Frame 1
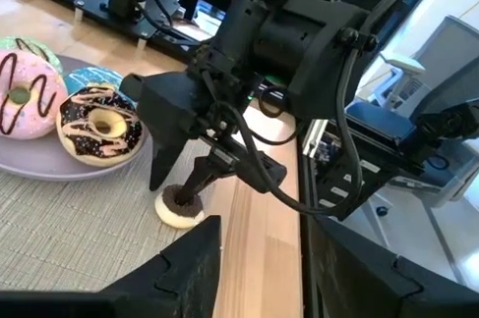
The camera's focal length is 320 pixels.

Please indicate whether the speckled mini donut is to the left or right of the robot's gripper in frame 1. left
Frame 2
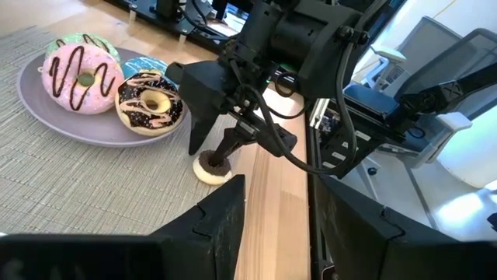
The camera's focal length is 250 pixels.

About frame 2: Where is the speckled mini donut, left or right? left
